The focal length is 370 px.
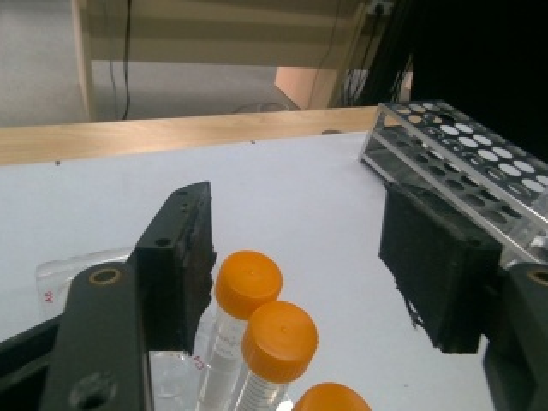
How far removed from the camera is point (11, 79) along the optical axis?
1.79 m

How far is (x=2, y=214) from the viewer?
26.6 centimetres

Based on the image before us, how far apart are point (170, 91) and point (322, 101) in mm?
824

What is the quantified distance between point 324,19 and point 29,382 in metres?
1.74

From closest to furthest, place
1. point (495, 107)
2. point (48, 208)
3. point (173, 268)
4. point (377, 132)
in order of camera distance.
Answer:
point (173, 268)
point (48, 208)
point (377, 132)
point (495, 107)

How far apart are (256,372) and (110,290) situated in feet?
0.19

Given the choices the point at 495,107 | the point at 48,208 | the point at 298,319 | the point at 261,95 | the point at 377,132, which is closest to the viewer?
the point at 298,319

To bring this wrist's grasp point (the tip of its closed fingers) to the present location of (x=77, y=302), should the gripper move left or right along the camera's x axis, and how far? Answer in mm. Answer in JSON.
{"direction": "left", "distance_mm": 39}

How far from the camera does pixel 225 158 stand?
388 mm

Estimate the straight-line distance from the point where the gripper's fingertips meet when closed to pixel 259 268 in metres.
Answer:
0.02

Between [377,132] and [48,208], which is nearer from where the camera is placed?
[48,208]

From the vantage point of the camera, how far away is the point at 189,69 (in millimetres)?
2300

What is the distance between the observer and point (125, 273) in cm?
7.0

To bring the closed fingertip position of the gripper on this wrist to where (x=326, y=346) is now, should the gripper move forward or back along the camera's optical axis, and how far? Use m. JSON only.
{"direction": "forward", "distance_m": 0.131}

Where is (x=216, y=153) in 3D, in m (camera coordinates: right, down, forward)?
(-0.061, -0.055, 0.390)

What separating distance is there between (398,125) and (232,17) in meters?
1.25

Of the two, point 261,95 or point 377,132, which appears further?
point 261,95

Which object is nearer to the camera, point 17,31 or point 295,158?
point 295,158

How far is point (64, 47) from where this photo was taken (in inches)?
87.81

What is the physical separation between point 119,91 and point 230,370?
180.8cm

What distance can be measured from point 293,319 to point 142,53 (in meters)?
1.50

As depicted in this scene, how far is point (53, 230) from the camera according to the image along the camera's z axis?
265 mm

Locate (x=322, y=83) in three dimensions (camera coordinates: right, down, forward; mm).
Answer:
(242, -612, 1867)

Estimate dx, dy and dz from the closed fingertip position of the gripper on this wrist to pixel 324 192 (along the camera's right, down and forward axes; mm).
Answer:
(45, -15, 265)

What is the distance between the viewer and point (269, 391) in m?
0.11

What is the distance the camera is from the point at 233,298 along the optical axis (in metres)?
0.11

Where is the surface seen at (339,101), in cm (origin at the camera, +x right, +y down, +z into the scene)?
(32.8, -51.9, 187.4)
